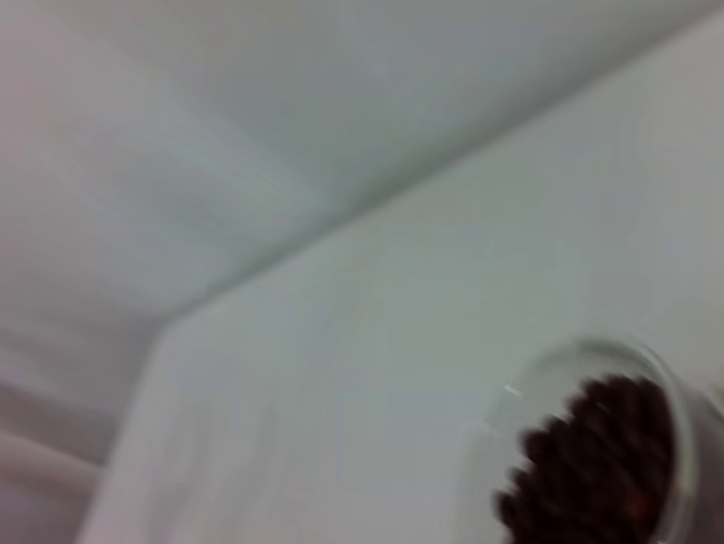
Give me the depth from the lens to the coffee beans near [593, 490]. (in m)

0.237 metres.

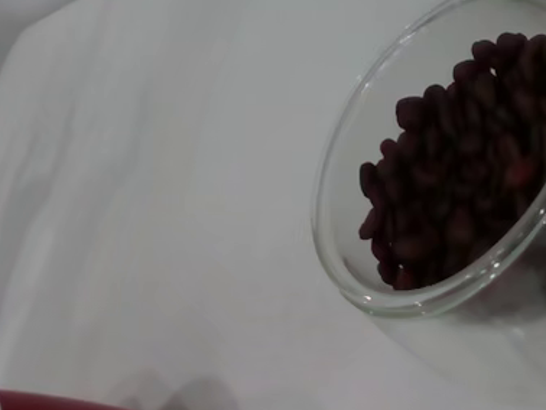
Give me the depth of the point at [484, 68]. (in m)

0.216 metres.

